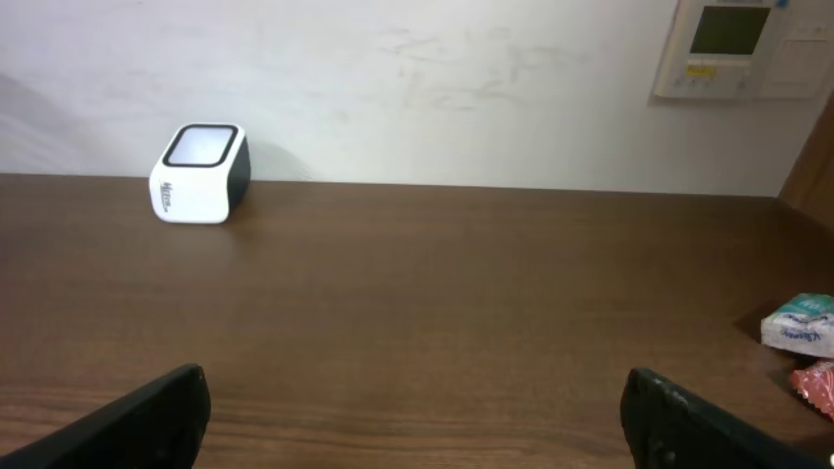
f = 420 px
Operator: Is the gripper more to the left than the red packet is? (yes/no)
Robot: yes
Operator: Robot self-check: advance 10 cm in gripper direction; still short of the red packet? (yes/no)
Robot: yes
